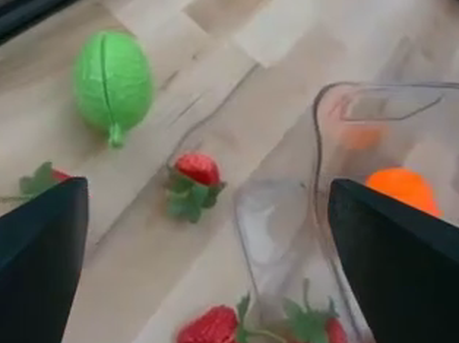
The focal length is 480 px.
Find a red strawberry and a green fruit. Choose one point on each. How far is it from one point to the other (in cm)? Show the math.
Red strawberry: pixel (214, 336), depth ≈ 24.1 cm
Green fruit: pixel (113, 83), depth ≈ 27.6 cm
Difference across the image ≈ 14.3 cm
Depth difference = 27.6 - 24.1 = 3.5 cm
Distance = sqrt(difference across the image^2 + depth difference^2) = sqrt(14.3^2 + 3.5^2) = 14.7 cm
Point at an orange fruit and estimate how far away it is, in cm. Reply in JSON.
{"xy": [395, 183], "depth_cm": 32.6}
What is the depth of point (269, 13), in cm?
42.6
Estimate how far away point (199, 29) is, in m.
0.384
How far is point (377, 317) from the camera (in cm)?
8.7
